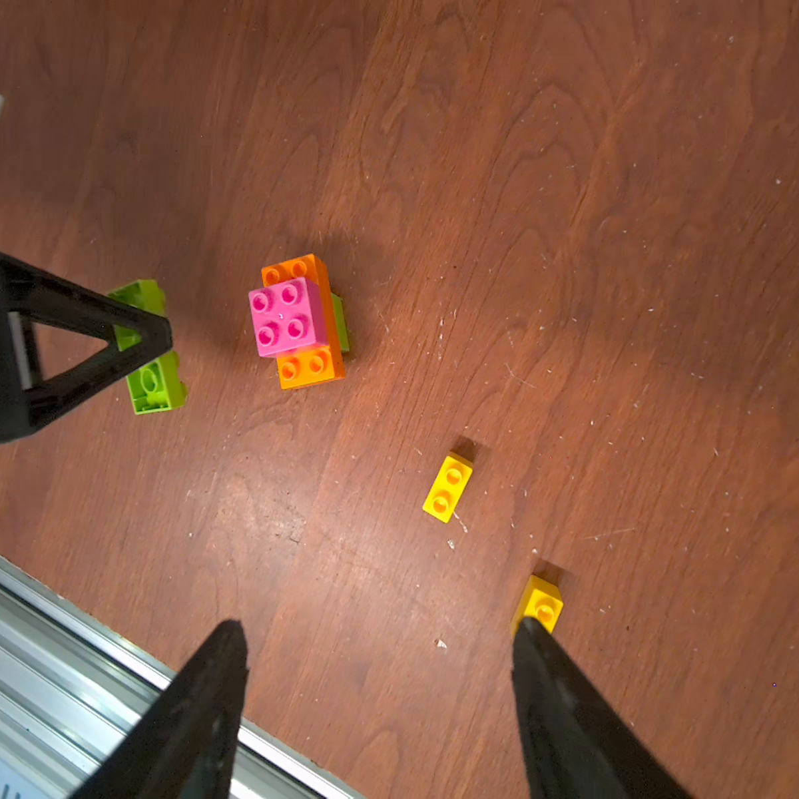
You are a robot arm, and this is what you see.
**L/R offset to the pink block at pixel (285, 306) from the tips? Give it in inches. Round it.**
left by 2 inches

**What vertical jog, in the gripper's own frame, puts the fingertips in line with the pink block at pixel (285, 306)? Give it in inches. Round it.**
up by 1 inch

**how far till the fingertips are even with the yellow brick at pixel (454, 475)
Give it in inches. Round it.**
5 inches

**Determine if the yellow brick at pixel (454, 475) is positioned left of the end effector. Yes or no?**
no

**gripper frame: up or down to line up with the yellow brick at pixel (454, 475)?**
down

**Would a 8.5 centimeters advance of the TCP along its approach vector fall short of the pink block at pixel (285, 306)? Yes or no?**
yes

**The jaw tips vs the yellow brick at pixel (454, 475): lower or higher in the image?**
lower

